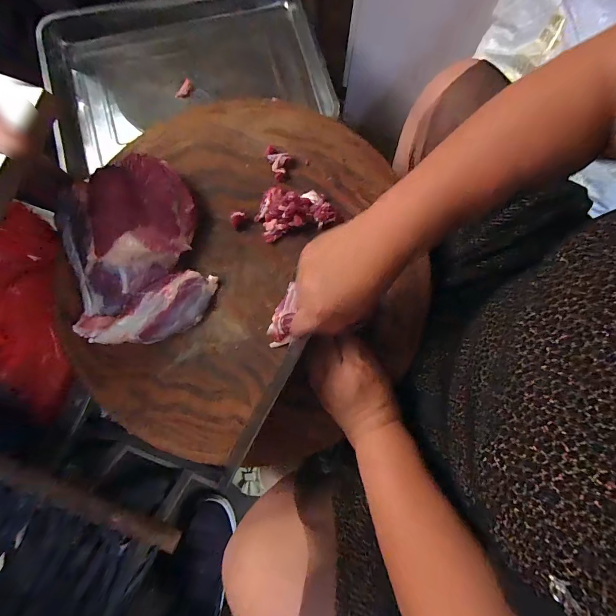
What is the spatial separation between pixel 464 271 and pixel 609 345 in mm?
269

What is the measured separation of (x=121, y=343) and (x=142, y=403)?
7.6 centimetres

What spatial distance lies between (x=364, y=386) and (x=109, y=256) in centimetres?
32.5

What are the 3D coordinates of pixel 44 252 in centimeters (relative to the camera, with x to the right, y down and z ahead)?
(-48.7, -10.3, 61.5)

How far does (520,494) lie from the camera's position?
0.607 ft

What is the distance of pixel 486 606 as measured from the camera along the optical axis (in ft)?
0.75

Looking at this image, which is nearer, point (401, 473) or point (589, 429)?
point (589, 429)

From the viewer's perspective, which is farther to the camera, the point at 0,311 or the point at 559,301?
the point at 0,311

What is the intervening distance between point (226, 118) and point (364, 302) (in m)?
0.34

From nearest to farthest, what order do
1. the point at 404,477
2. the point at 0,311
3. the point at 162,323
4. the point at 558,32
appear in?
the point at 404,477
the point at 162,323
the point at 558,32
the point at 0,311

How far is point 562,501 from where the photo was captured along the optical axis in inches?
6.60

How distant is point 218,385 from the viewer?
40.3 cm

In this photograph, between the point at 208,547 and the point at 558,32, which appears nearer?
the point at 558,32

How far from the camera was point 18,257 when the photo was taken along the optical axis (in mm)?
597

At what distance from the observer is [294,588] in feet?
0.96

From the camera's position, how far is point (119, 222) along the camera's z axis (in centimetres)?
38.7

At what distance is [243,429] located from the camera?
388 mm

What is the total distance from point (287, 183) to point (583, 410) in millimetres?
389

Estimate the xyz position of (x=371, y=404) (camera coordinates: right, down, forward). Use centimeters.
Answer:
(6.6, 10.0, 34.6)

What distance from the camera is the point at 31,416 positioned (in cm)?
68.8

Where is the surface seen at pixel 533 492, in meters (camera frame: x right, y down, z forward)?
(0.122, 0.099, 0.180)

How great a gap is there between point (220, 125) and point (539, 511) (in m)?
0.51

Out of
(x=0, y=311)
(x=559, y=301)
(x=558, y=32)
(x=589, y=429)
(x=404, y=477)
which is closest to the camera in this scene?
(x=589, y=429)
